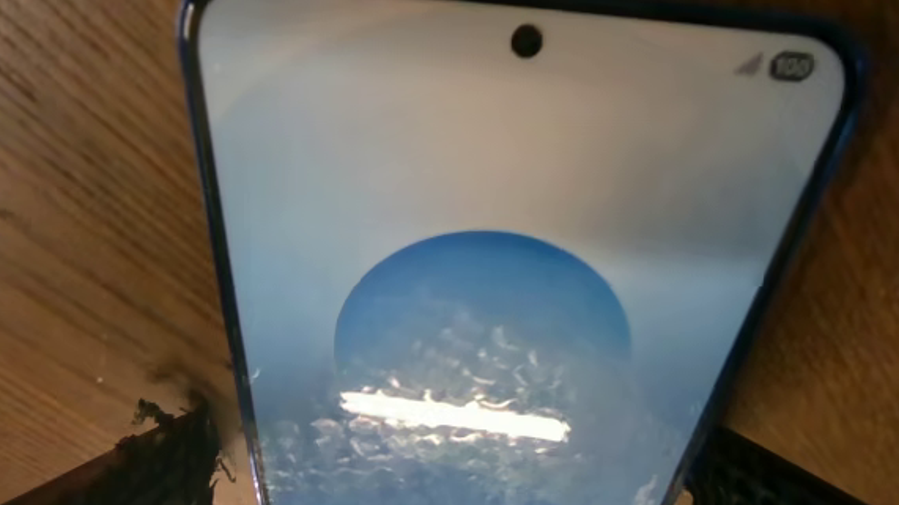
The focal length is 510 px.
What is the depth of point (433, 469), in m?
0.092
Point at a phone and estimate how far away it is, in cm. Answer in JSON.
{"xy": [515, 167], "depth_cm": 6.6}
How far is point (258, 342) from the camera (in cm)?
8.0
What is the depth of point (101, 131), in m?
0.071
